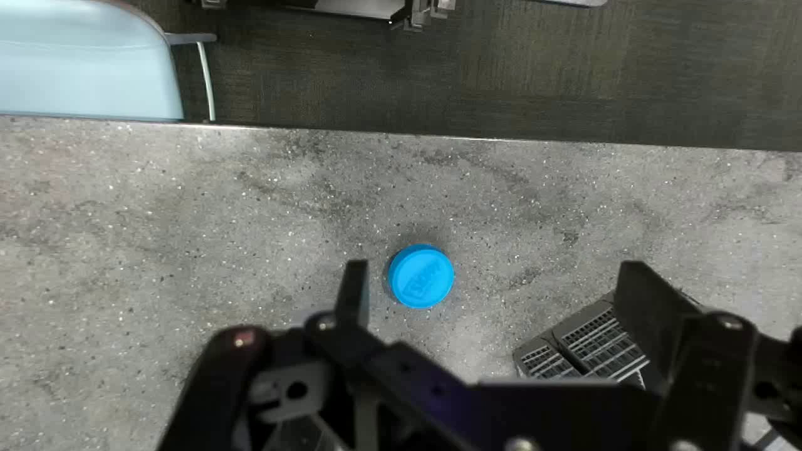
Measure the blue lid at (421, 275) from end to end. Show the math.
Actual span: about 7.4 cm
Opposite edges: (390, 288), (451, 264)
Apparent span = sqrt((451 - 390)^2 + (288 - 264)^2) = 66 px
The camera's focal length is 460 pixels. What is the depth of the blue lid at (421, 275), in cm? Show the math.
Depth = focal length * actual span / apparent span = 460 * 7.4 / 66 = 51.6 cm
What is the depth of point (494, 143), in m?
0.513
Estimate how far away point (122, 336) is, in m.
0.468
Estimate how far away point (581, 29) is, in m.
1.453
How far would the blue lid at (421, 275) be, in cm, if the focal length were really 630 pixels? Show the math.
Depth = focal length * actual span / apparent span = 630 * 7.4 / 66 = 70.6 cm
